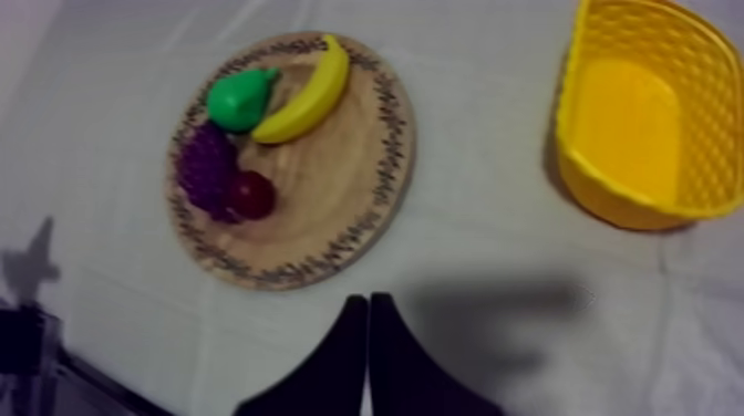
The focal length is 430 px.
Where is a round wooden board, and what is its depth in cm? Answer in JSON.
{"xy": [337, 170], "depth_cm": 44.6}
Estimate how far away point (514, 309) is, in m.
0.38
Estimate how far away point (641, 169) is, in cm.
38.8
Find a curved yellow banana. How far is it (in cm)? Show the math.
Location: (303, 113)
Edge pixels: (275, 143), (344, 51)
Span in the image = sqrt((344 - 275)**2 + (143 - 51)**2) = 115 px
True span ~ 12.6 cm
Distance from the camera = focal length * true span / span in the image = 430 * 12.6 / 115 = 47.1 cm
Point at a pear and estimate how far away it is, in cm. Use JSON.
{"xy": [238, 95], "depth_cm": 44.9}
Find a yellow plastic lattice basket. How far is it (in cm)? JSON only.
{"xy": [649, 128], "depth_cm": 39.8}
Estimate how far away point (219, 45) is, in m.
0.54
